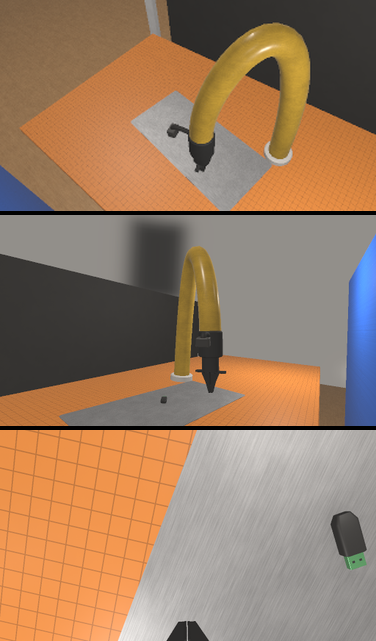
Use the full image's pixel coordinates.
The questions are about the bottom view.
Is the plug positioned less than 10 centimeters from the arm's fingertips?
No
